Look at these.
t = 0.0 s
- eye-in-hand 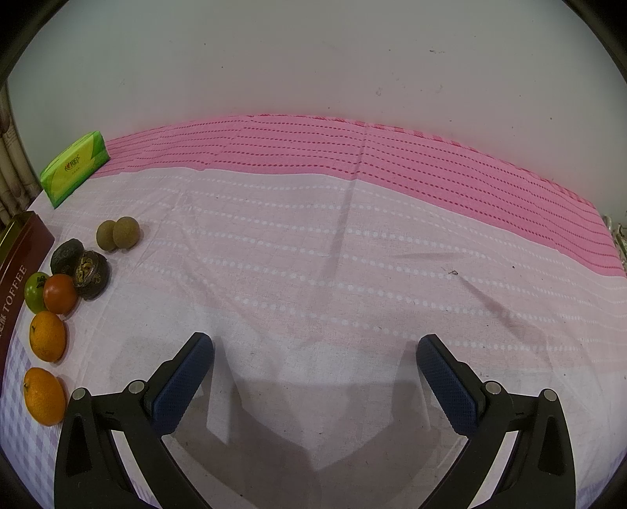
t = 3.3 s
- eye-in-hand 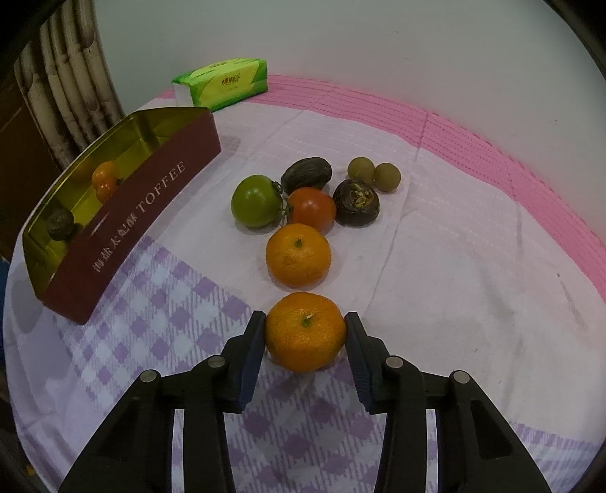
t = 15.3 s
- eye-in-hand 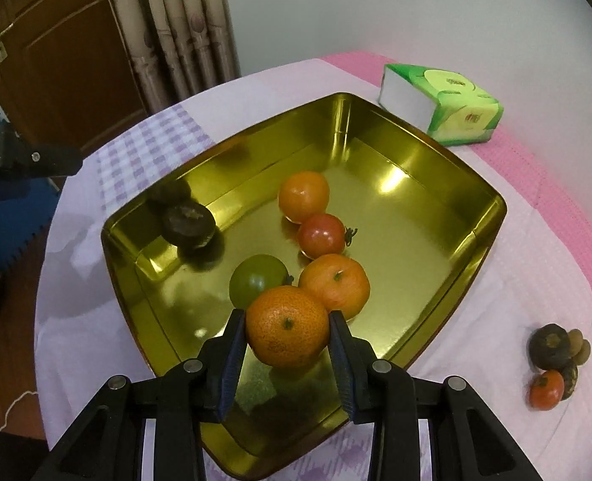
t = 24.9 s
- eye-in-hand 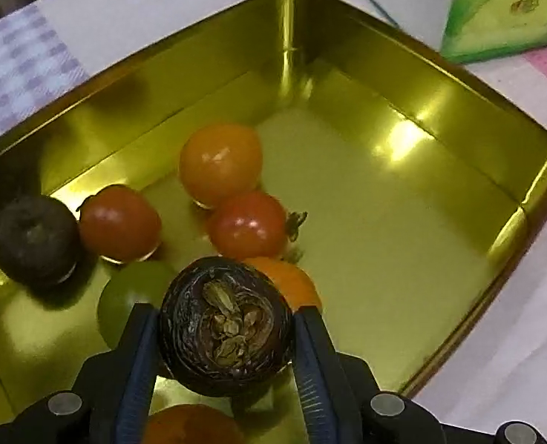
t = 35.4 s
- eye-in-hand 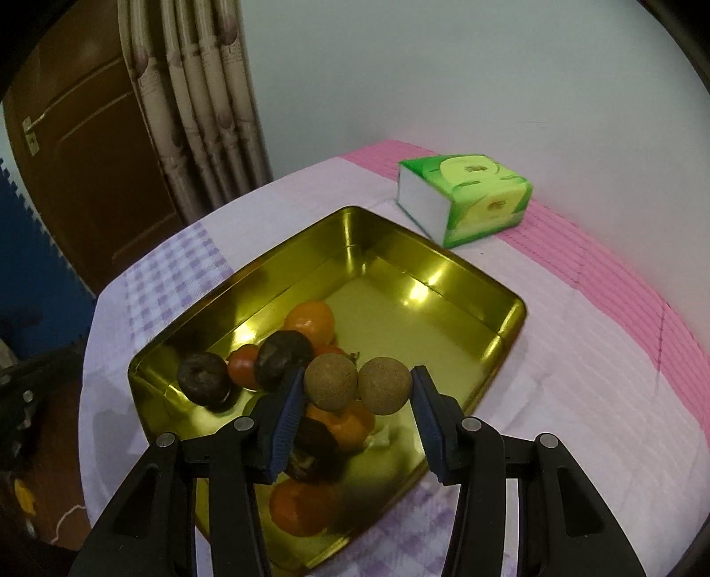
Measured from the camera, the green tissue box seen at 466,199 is 9.0 inches away.
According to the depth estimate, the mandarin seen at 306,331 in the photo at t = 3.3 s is 4.0 inches from the camera.
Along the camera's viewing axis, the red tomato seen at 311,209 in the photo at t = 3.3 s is 5.8 inches out.
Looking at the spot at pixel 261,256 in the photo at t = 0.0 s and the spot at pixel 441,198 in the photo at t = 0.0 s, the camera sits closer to the spot at pixel 261,256 in the photo at t = 0.0 s.
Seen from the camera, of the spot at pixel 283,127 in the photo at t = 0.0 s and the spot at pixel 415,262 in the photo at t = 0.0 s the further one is the spot at pixel 283,127 in the photo at t = 0.0 s.
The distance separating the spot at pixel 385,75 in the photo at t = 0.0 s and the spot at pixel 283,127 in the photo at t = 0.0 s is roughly 5.7 inches.
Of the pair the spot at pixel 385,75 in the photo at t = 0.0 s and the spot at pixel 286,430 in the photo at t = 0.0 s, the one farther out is the spot at pixel 385,75 in the photo at t = 0.0 s.
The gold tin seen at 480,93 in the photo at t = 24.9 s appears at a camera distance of 7.4 inches.
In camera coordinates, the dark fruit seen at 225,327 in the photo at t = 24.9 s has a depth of 4.2 inches.
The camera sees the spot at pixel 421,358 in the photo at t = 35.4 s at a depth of 7.7 inches.
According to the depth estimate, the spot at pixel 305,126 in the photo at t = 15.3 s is 8.5 inches from the camera.
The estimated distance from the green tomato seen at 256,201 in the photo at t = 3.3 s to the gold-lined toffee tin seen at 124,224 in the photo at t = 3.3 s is 4.5 inches.
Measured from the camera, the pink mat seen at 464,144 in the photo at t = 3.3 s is 10.0 inches away.
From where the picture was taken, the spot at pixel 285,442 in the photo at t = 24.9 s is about 6.1 inches away.
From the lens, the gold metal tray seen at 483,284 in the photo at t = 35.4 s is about 7.2 inches away.
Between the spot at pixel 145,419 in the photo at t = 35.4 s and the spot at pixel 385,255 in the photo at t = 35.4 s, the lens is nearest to the spot at pixel 145,419 in the photo at t = 35.4 s.
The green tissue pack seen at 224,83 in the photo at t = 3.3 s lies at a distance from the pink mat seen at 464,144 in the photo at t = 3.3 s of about 14.4 inches.
